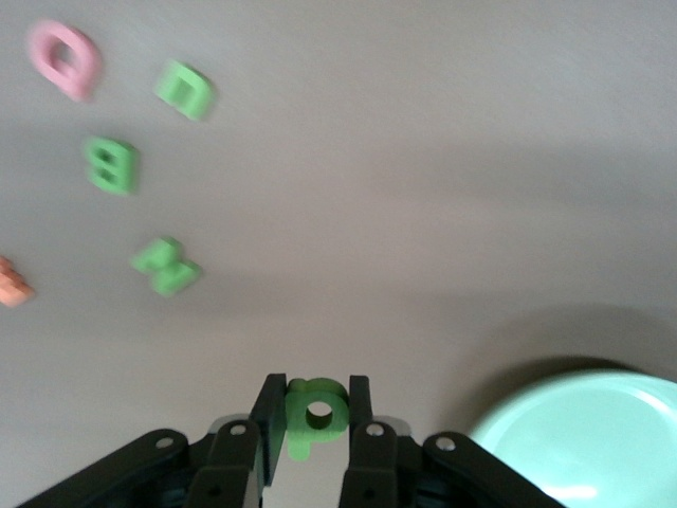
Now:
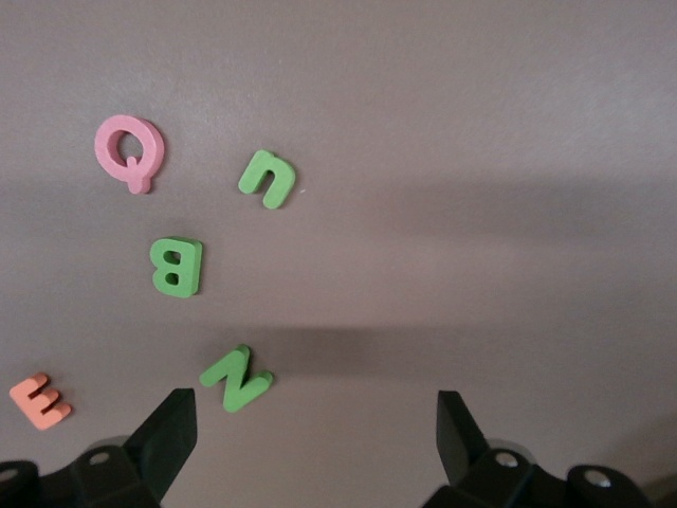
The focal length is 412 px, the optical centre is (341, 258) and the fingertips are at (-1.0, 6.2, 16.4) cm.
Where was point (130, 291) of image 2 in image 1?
[71, 185]
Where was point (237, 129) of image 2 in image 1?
[157, 42]
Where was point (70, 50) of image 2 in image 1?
out of view
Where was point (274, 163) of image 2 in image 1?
[189, 75]
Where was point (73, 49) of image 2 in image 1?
out of view
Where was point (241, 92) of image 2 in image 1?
[160, 8]
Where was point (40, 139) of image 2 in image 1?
out of view
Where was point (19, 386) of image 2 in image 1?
out of view
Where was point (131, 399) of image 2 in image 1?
[80, 284]
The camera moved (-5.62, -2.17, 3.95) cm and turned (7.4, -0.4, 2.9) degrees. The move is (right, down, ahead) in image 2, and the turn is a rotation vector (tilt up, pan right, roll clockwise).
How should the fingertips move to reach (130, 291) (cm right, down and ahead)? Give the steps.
Same point in image 1: (71, 185)
Lens distortion: small
With the camera's turn undone = (71, 185) rotated by (-7.4, 0.4, -2.9) degrees = (76, 253)
Parallax in x = 76 − 130 = -54 px
Pixels from centre = 76 − 341 = -265 px
Depth = (focal length × move right − pixels from centre × move ahead) ÷ parallax = (412 × (-5.62) − (-265) × 3.95) ÷ (-54) = (-2315.44 − (-1046.75)) ÷ (-54) = -1268.69 ÷ (-54) = 23.5 cm
Right of the camera ≈ -12.2 cm
Down from the camera ≈ 1.9 cm
From the fingertips = (right, down, depth) − fingertips = (-12.2, 1.9, 23.5) − (-1.0, 6.2, 16.4) = (-11.2, -4.3, 7.1) cm
Between the fingers? no
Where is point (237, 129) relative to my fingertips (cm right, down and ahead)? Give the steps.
Same point in image 1: (157, 42)
Lens distortion: small
With the camera's turn undone = (157, 42) rotated by (-7.4, 0.4, -2.9) degrees = (162, 115)
Parallax in x = 162 − 237 = -75 px
Pixels from centre = 162 − 341 = -179 px
Depth = (focal length × move right − pixels from centre × move ahead) ÷ parallax = (412 × (-5.62) − (-179) × 3.95) ÷ (-75) = (-2315.44 − (-707.05)) ÷ (-75) = -1608.39 ÷ (-75) = 21.4 cm
Right of the camera = (x − centre x) × depth ÷ focal length = (237 − 341) × 21.4 ÷ 412 = -5.4 cm
Down from the camera = (y − centre y) × depth ÷ focal length = (129 − 258) × 21.4 ÷ 412 = -6.7 cm
From the fingertips = (right, down, depth) − fingertips = (-5.4, -6.7, 21.4) − (-1.0, 6.2, 16.4) = (-4.4, -12.9, 5.0) cm
Between the fingers? no
